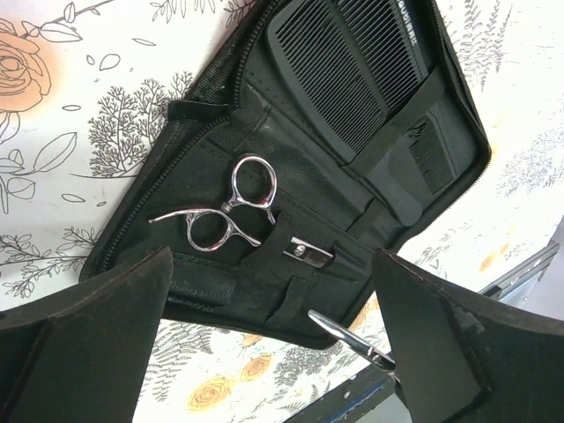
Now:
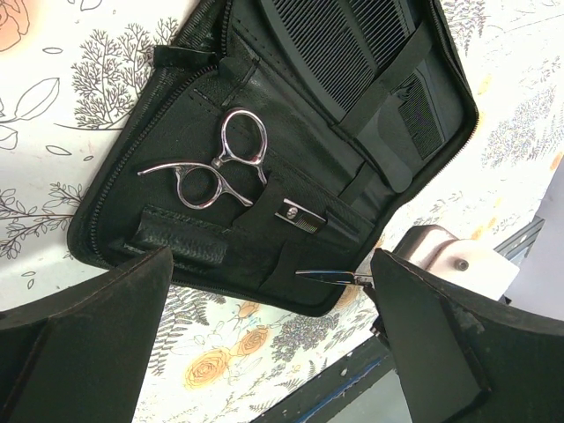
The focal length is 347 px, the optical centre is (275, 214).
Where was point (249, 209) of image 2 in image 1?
[258, 248]
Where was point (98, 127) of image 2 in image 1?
[112, 175]
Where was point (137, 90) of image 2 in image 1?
[150, 139]
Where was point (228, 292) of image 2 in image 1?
[234, 327]
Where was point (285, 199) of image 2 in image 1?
[293, 238]
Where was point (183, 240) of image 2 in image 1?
[191, 280]
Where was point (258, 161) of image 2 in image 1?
[267, 204]
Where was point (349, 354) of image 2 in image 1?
[352, 378]
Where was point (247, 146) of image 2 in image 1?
[256, 188]
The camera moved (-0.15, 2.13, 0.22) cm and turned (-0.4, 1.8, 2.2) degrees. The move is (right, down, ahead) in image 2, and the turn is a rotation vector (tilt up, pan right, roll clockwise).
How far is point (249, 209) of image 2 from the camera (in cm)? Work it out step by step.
In image 1: (258, 248)
Lens distortion: small
Corrected for the turn = (258, 248) rotated by (0.4, -1.8, -2.2) degrees = (248, 246)
Shift in y = 246 - 209 = 37 px
Pixels from centre = 246 - 214 = 32 px
Depth = (focal length * move down - pixels from centre * move ahead) / shift = (347 * 2.13 - 32 * 0.22) / 37 = (739.11 - 7.04) / 37 = 732.07 / 37 = 19.8 cm
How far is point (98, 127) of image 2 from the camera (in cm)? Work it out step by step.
In image 1: (112, 175)
Lens distortion: small
Corrected for the turn = (112, 175) rotated by (0.4, -1.8, -2.2) degrees = (97, 179)
Shift in y = 179 - 127 = 52 px
Pixels from centre = 179 - 214 = -35 px
Depth = (focal length * move down - pixels from centre * move ahead) / shift = (347 * 2.13 - (-35) * 0.22) / 52 = (739.11 - (-7.7)) / 52 = 746.81 / 52 = 14.4 cm
